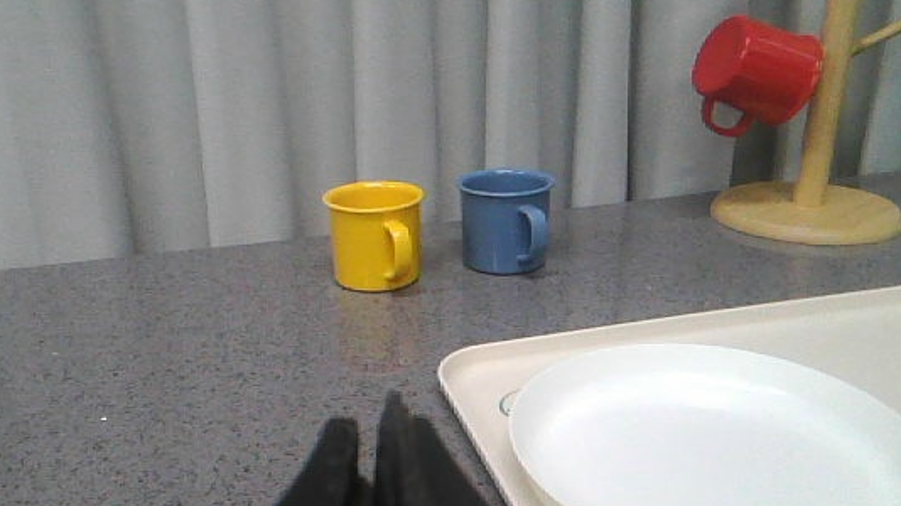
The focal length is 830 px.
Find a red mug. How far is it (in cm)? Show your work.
Position in the image: (758, 68)
Opposite edges: (696, 64), (809, 98)
Apparent size = √((809 - 696)² + (98 - 64)²) = 118 px
Physical size ≈ 9.8 cm
Distance = focal length · physical size / apparent size = 830 · 9.8 / 118 = 68.9 cm
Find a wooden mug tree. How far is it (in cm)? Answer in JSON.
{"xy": [807, 211], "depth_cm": 72.7}
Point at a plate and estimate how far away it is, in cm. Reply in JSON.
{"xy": [731, 469], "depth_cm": 39.7}
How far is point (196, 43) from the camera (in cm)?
68.2
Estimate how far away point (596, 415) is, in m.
0.45
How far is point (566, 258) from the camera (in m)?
0.69
